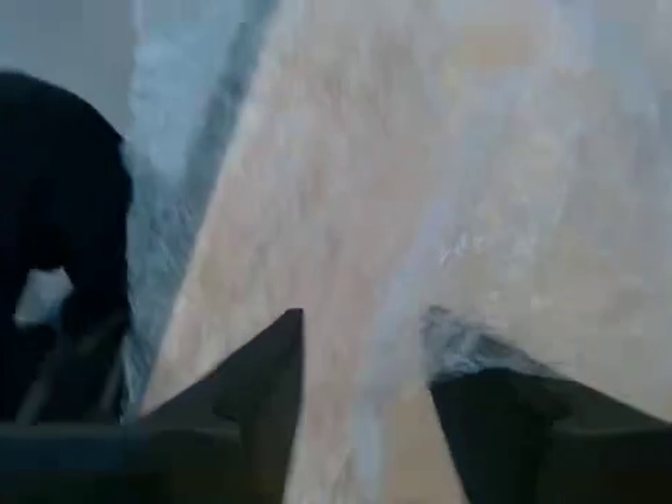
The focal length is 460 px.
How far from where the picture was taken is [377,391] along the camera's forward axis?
16.9 cm

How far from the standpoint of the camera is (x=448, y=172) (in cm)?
20.1

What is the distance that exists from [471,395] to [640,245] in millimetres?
131

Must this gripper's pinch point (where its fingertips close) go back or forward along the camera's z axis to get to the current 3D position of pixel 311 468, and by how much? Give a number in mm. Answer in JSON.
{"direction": "forward", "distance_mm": 55}

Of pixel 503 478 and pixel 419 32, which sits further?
pixel 419 32

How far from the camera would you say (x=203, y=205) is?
220 millimetres

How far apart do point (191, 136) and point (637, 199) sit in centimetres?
20.8

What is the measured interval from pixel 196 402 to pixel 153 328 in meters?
0.150

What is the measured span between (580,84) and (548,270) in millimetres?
90

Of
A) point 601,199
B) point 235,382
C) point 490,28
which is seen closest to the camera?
point 235,382

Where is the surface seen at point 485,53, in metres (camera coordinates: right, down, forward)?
(0.072, -0.096, 0.221)

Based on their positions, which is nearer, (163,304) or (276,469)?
(276,469)

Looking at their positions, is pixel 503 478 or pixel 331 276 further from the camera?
pixel 331 276

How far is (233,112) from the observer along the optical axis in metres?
0.241

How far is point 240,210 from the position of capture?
21.4cm

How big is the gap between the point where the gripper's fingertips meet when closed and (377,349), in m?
0.069

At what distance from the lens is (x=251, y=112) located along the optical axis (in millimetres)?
238

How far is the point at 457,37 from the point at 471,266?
0.124 meters

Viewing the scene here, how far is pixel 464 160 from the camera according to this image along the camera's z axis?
0.201 m

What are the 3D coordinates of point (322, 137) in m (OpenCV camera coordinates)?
(-0.007, -0.055, 0.222)

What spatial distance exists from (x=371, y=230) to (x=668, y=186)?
0.381 ft

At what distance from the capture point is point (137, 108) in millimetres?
259

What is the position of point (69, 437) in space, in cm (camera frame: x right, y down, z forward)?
(-2.0, 1.4, 3.4)

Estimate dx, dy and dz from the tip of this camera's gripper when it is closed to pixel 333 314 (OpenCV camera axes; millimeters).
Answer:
(-10, 6, 76)

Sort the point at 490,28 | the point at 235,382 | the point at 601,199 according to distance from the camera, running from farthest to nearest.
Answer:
the point at 490,28 → the point at 601,199 → the point at 235,382

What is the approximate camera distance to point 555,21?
0.721ft

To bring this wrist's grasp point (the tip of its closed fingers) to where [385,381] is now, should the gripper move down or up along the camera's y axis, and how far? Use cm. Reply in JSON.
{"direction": "down", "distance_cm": 2.9}
